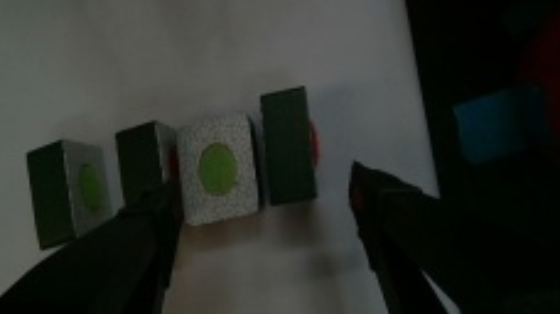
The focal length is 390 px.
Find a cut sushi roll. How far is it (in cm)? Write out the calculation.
Pixel: (190, 175)
Opposite edges: (179, 173), (255, 165)
Size in pixels = √((255 − 179)² + (173 − 165)²) = 76 px
Actual size ≈ 3.6 cm
Depth = focal length × actual size ÷ size in pixels = 390 × 3.6 ÷ 76 = 18.5 cm
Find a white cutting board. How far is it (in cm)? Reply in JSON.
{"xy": [224, 28], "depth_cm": 21.4}
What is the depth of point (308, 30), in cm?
20.8
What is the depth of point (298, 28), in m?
0.209
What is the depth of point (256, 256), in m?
0.200
